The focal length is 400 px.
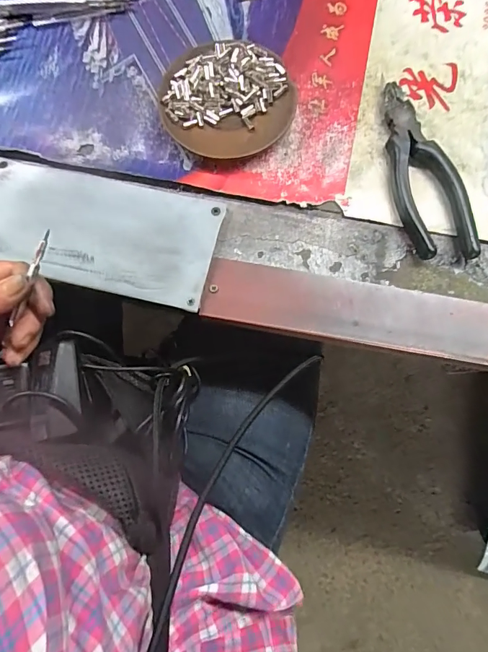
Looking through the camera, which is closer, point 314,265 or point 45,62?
point 314,265

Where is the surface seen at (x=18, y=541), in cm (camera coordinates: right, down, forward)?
(-9.9, 9.5, 18.8)

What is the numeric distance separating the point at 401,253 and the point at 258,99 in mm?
184

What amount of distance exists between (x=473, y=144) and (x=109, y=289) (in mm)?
336

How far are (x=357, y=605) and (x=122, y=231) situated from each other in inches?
35.75

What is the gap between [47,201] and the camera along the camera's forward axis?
0.342 meters

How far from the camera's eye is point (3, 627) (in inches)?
6.41

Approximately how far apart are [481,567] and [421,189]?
0.821 metres

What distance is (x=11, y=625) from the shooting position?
0.542 ft

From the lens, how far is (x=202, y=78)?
13.54 inches

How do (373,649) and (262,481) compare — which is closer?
(262,481)

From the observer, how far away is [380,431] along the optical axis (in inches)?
35.85

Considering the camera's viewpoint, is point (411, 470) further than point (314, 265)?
Yes

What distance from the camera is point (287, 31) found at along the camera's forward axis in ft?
1.211

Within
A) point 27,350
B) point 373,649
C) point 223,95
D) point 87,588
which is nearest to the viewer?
point 87,588

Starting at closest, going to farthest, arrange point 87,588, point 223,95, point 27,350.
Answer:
point 87,588
point 27,350
point 223,95

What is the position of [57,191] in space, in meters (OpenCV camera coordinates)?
(-0.158, -0.115, 0.345)

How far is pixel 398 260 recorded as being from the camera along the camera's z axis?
1.079 feet

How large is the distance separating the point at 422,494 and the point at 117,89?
0.926 meters

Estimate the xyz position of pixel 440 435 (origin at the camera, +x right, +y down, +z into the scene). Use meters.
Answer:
(0.438, 0.241, 0.895)

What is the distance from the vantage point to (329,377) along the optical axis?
2.994 feet

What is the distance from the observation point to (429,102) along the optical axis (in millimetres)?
348

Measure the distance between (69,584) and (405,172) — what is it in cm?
37.2
